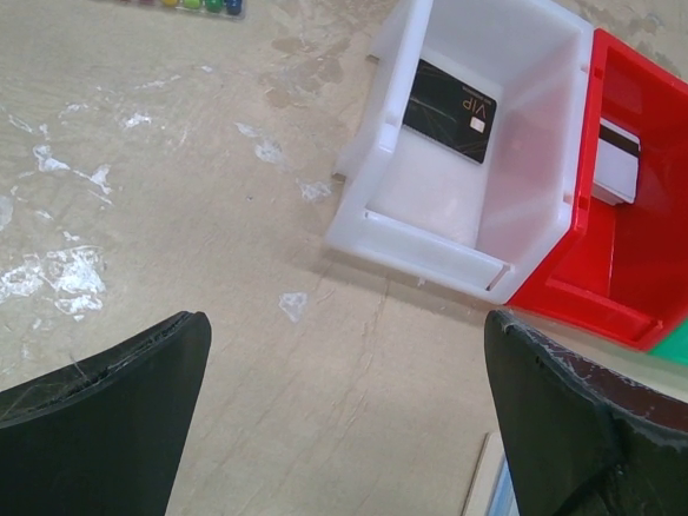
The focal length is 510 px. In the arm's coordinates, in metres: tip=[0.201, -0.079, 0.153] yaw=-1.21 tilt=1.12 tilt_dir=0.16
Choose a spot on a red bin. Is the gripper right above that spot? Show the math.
Red bin: at (628, 275)
Spot straight below the gripper: (253, 343)
Offset right in the image ~ 0.266 m
Offset up in the image ~ 0.053 m
Image right, in the arm's axes = (cos(yaw), sin(yaw)) = (cos(-1.21), sin(-1.21)) = (0.353, -0.936)
Image up, in the arm's axes = (-sin(yaw), cos(yaw)) = (0.936, 0.353)
Move = offset right * image right + offset up * image up = 0.266 * (0.353, -0.936) + 0.053 * (0.936, 0.353) = (0.144, -0.230) m
Goal = tip + move = (0.201, -0.079) + (0.144, -0.230) = (0.345, -0.309) m
Length of the move = sqrt(0.144**2 + (-0.230)**2) = 0.271 m
Lined up (within 0.02 m)? 0.271 >= 0.02, so no
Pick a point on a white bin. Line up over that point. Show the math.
White bin: at (457, 220)
Spot straight below the gripper: (253, 343)
Offset right in the image ~ 0.131 m
Offset up in the image ~ 0.083 m
Image right, in the arm's axes = (cos(yaw), sin(yaw)) = (cos(-1.21), sin(-1.21)) = (0.353, -0.936)
Image up, in the arm's axes = (-sin(yaw), cos(yaw)) = (0.936, 0.353)
Move = offset right * image right + offset up * image up = 0.131 * (0.353, -0.936) + 0.083 * (0.936, 0.353) = (0.124, -0.093) m
Goal = tip + move = (0.201, -0.079) + (0.124, -0.093) = (0.325, -0.172) m
Length of the move = sqrt(0.124**2 + (-0.093)**2) = 0.155 m
Lined up before moving (within 0.02 m)? 0.155 >= 0.02, so no
